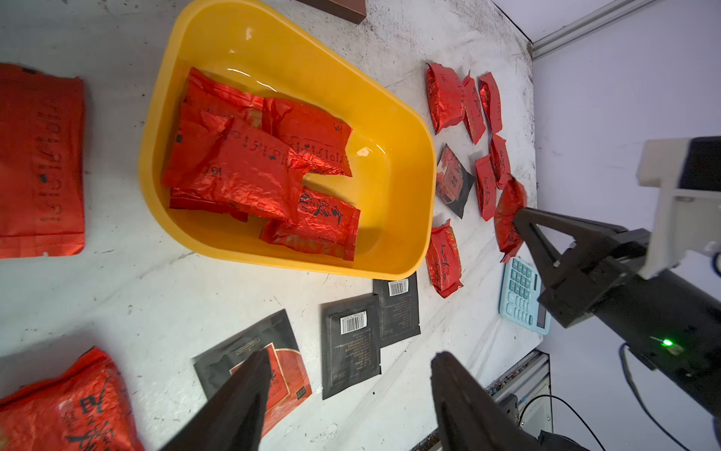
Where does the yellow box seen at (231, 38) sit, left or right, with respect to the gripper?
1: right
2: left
2: left
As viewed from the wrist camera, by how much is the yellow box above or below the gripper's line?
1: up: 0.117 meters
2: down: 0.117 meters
1: up: 0.117 meters
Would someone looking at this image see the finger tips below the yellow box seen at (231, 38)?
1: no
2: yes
2: yes
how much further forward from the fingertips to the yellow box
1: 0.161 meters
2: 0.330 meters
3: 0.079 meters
1: 0.161 meters
